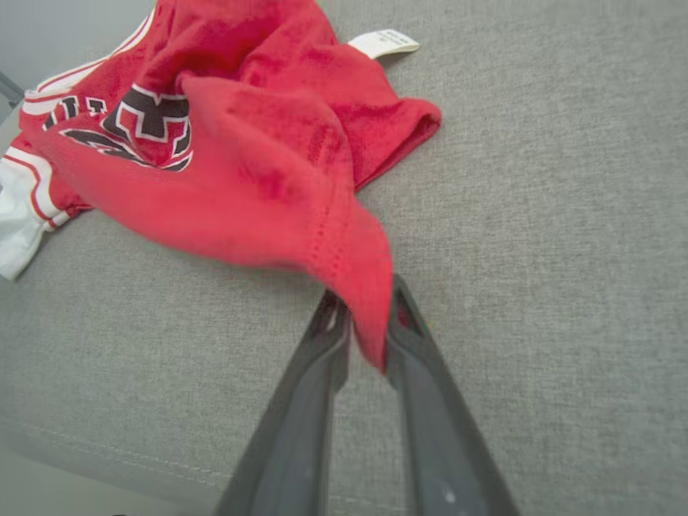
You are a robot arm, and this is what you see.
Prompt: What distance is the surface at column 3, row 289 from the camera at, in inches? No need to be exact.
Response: 10 in

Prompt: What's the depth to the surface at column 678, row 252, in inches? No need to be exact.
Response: 4 in

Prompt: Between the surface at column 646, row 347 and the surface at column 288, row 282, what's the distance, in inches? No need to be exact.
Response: 5 in

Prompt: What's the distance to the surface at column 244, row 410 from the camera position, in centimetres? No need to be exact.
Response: 15 cm

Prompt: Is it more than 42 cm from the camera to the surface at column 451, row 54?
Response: no

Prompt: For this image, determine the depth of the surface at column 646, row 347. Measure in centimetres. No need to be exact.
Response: 10 cm

